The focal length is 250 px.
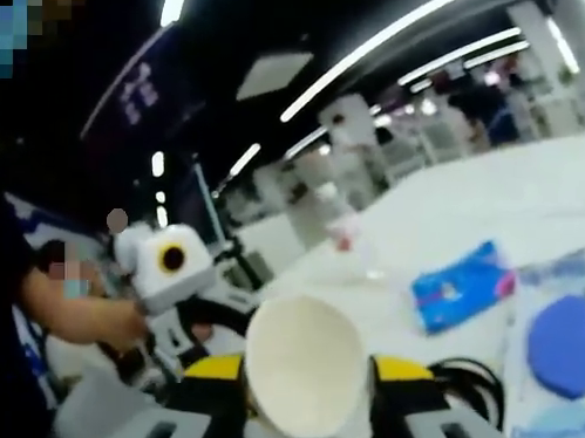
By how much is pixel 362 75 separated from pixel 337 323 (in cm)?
477.3

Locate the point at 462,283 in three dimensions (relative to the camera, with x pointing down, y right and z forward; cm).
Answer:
(7.2, 20.1, 23.8)

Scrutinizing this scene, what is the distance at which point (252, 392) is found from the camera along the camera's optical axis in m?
0.082

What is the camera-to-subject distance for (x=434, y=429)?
40 mm

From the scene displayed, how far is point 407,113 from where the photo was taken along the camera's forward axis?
9.842 feet

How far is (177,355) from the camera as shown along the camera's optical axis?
0.477 ft

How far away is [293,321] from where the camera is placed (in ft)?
0.362

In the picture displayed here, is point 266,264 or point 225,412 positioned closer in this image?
point 225,412

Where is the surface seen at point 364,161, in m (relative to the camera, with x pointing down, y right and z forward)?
(-0.840, 1.001, 3.381)

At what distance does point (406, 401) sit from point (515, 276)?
0.822 feet

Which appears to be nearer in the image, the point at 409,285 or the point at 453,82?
the point at 409,285

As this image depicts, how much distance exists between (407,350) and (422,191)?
2.072 ft

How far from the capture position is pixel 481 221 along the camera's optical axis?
1.191 ft

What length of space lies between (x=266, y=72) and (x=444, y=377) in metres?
3.560

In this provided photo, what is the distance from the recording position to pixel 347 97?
414.7cm

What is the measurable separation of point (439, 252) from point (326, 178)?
301.2 cm

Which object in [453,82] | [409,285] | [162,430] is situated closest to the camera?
[162,430]

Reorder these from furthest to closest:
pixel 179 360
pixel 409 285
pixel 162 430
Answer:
pixel 409 285 > pixel 179 360 > pixel 162 430

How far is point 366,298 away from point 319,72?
398.1 cm

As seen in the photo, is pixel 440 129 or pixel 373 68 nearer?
pixel 440 129

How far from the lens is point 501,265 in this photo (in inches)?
8.53

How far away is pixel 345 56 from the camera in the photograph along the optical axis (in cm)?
321.8

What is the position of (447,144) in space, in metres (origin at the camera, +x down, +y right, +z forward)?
(-0.829, 1.595, 2.173)
